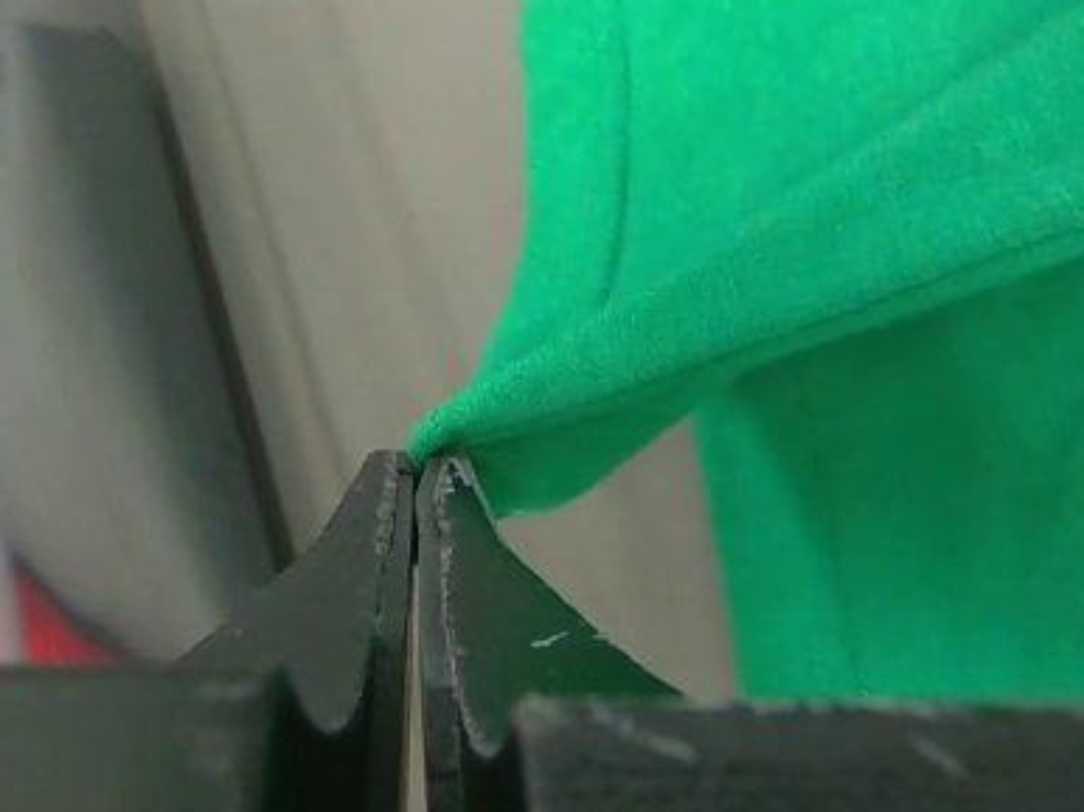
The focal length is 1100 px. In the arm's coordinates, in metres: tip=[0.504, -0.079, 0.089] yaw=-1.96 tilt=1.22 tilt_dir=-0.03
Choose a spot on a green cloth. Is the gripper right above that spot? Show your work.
Green cloth: at (911, 110)
Spot straight below the gripper: (663, 499)
Offset right in the image ~ 0.047 m
Offset up in the image ~ 0.058 m
Image right, in the arm's axes = (cos(yaw), sin(yaw)) = (cos(-1.96), sin(-1.96)) = (-0.379, -0.925)
Image up, in the arm's axes = (-sin(yaw), cos(yaw)) = (0.925, -0.379)
Move = offset right * image right + offset up * image up = 0.047 * (-0.379, -0.925) + 0.058 * (0.925, -0.379) = (0.036, -0.065) m
Goal = tip + move = (0.504, -0.079) + (0.036, -0.065) = (0.540, -0.144) m
Length of the move = sqrt(0.036**2 + (-0.065)**2) = 0.074 m
Lined up (within 0.02 m)? 0.074 >= 0.02, so no
